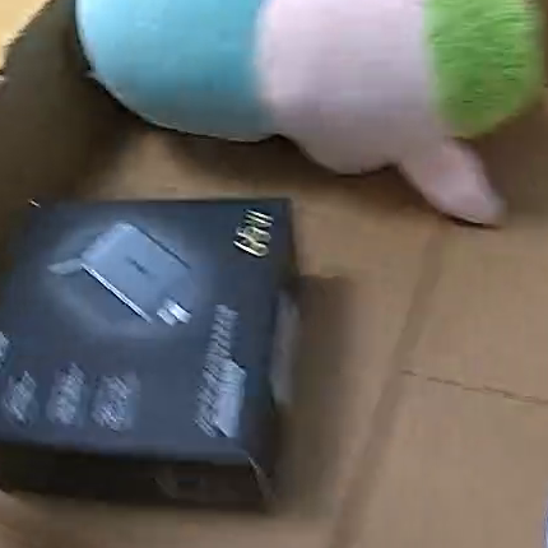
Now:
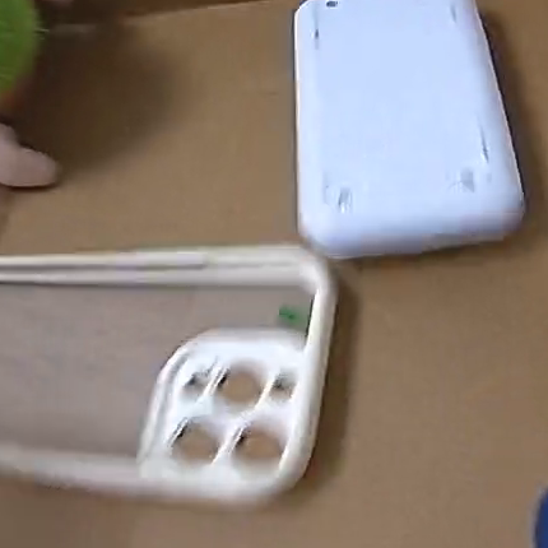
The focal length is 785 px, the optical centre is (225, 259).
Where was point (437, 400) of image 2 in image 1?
out of view
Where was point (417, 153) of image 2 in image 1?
out of view
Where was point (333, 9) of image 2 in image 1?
out of view
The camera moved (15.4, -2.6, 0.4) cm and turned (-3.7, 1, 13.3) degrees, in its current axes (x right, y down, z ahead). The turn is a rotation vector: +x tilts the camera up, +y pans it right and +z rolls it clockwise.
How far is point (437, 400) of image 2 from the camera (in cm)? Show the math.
Match in image 1: out of view, so can't triangulate
Depth by eye ≈ 19.7 cm
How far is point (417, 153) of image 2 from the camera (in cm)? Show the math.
Match in image 1: out of view, so can't triangulate
Depth by eye ≈ 20.8 cm
